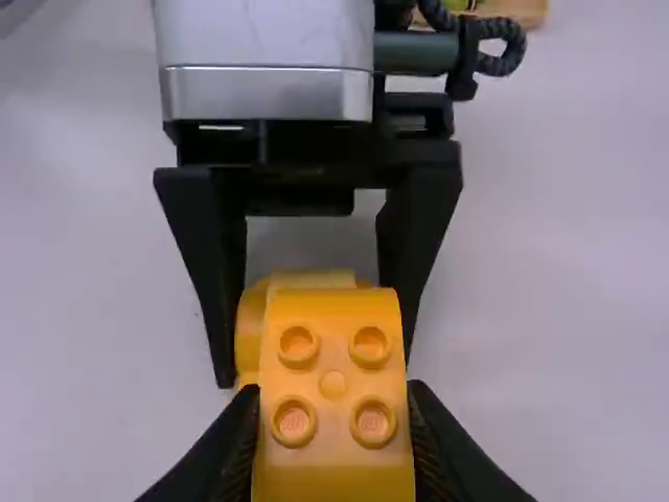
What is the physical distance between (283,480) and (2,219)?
9.04 inches

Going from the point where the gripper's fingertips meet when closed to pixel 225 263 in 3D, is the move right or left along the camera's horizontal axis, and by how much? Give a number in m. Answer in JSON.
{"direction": "left", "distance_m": 0.038}

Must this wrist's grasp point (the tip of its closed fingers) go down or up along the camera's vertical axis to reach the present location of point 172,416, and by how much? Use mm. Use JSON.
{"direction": "down", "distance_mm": 28}

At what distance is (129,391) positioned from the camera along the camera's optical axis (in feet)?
0.537

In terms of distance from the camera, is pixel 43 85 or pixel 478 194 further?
pixel 43 85

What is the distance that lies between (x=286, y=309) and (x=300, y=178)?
56 mm

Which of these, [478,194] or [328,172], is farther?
[478,194]

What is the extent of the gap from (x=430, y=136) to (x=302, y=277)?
6.9cm

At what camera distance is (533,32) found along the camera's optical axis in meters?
0.375

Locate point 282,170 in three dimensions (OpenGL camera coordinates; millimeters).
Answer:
(-17, 28, -134)

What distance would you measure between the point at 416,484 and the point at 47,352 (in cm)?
16.7

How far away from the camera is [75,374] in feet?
0.550

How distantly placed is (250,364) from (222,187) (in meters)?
0.061

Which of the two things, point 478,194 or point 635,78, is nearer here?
point 478,194

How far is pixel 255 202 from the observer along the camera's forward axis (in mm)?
163

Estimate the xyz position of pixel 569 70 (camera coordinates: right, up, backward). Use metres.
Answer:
(0.192, 0.152, -0.333)

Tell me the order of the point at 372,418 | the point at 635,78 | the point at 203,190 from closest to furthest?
1. the point at 372,418
2. the point at 203,190
3. the point at 635,78

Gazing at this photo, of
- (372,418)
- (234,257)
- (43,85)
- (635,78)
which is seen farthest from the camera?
(635,78)

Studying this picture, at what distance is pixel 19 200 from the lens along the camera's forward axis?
0.229m

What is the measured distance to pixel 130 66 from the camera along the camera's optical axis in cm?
32.2

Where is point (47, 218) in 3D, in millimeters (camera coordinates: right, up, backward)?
(-157, 21, -221)

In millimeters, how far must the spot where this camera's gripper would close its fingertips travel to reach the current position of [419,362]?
88

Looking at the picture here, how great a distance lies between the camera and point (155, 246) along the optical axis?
0.689 ft

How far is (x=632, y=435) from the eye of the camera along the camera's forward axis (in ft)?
0.518

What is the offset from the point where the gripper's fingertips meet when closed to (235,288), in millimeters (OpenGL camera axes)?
(-37, 23, -55)

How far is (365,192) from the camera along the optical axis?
0.238 metres

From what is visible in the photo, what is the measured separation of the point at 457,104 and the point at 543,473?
0.794ft
